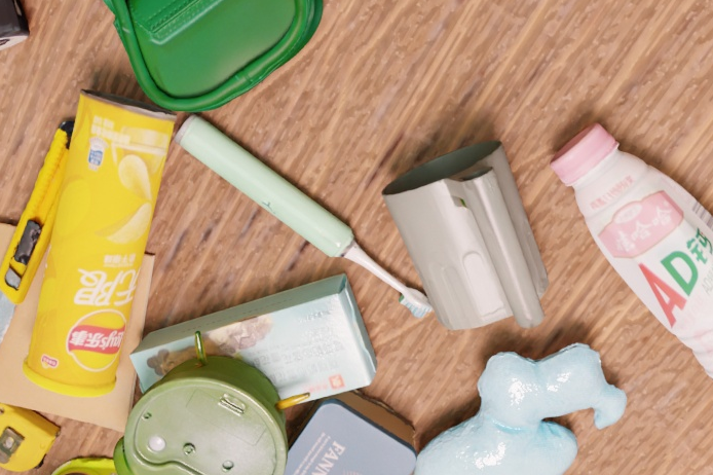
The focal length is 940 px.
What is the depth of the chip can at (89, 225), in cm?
68.6
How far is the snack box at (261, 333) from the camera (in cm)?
71.1
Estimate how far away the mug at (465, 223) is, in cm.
61.4
